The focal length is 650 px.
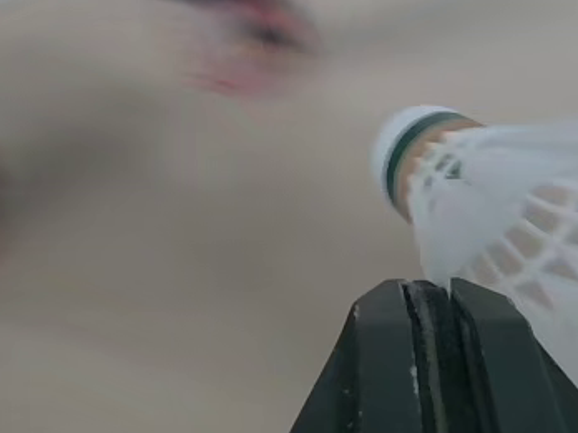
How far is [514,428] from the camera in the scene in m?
0.058

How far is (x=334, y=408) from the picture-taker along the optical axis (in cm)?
6.7

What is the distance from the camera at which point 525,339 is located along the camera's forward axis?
70 mm

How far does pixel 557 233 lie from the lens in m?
0.122
